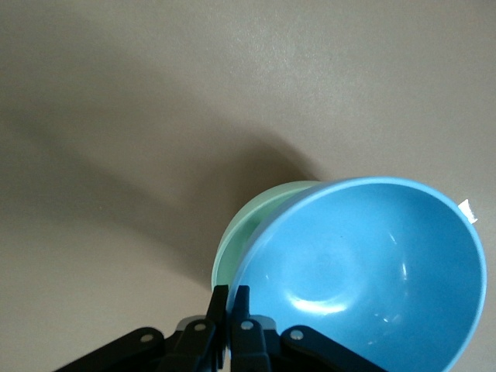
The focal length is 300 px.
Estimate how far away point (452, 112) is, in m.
0.242
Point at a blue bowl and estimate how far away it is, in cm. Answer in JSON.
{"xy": [373, 261], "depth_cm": 17.6}
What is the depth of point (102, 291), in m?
0.246
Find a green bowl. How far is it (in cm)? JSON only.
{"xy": [242, 226], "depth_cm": 18.4}
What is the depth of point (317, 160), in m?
0.237
